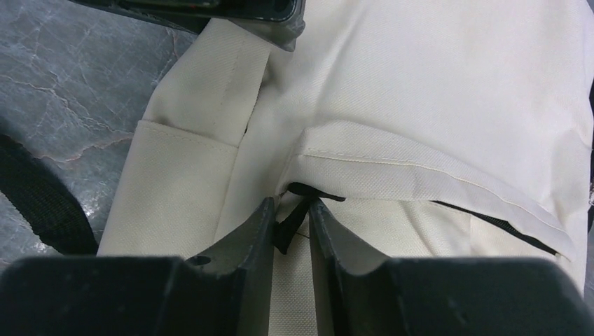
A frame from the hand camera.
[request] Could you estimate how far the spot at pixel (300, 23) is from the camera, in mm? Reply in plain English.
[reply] Along the camera's viewing axis, the spot at pixel (300, 23) is 95 mm out.
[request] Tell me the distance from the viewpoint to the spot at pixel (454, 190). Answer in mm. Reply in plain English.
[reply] The depth of the spot at pixel (454, 190) is 162 mm.
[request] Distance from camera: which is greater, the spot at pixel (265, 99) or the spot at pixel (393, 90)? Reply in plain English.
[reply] Comparing the spot at pixel (393, 90) and the spot at pixel (265, 99), the more distant object is the spot at pixel (393, 90).
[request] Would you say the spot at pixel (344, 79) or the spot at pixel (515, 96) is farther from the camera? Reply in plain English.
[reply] Seen from the camera, of the spot at pixel (344, 79) and the spot at pixel (515, 96) the further one is the spot at pixel (515, 96).
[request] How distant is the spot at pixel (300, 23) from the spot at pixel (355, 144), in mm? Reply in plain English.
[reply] As the crow flies, the spot at pixel (355, 144) to the spot at pixel (300, 23) is 70 mm.
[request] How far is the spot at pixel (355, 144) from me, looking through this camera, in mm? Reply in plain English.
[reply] The distance from the camera to the spot at pixel (355, 144) comes out to 149 mm.
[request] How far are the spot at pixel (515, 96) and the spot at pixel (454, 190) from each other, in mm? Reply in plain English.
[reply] The real-world distance between the spot at pixel (515, 96) and the spot at pixel (454, 190) is approximately 127 mm.
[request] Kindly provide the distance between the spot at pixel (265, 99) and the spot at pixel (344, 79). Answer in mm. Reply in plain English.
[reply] A straight line from the spot at pixel (265, 99) to the spot at pixel (344, 79) would be 48 mm long.
